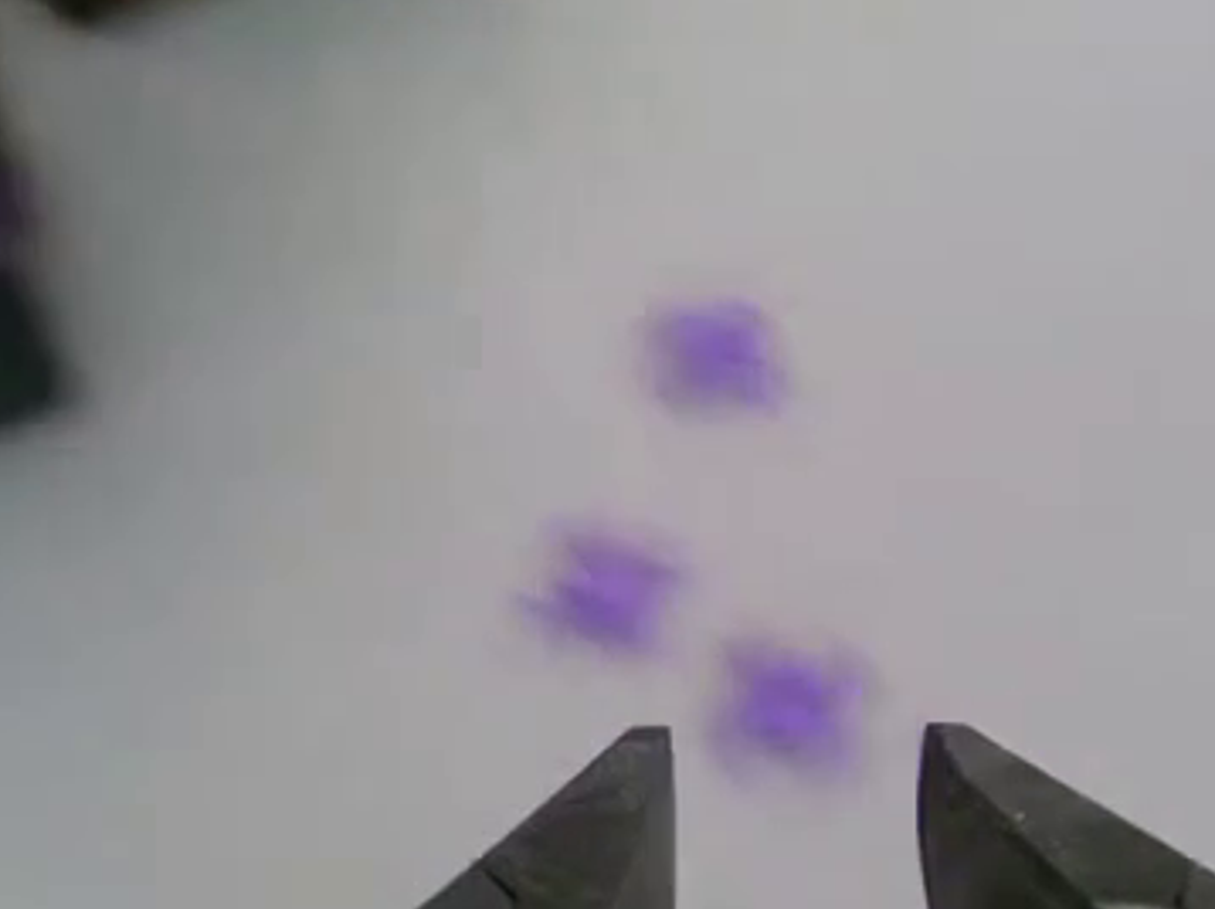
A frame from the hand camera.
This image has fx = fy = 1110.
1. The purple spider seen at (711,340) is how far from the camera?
That's 25 centimeters.
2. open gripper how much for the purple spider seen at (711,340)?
3 centimeters or so.
